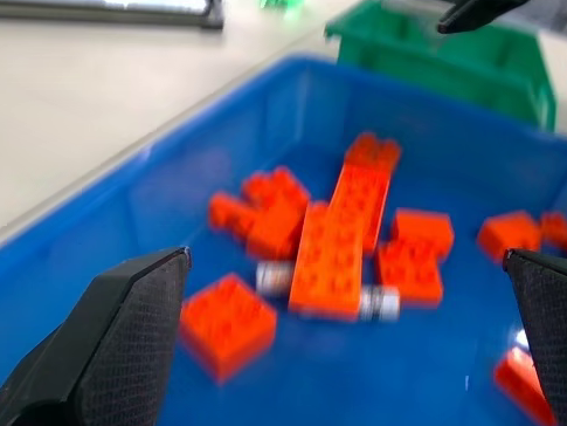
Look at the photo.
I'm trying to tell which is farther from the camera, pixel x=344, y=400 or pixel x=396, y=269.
pixel x=396, y=269
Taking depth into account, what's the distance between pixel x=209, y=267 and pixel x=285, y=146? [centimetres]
12.1 centimetres
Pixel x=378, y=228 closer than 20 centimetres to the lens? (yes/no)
no
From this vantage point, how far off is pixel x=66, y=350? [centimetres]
6.3 centimetres
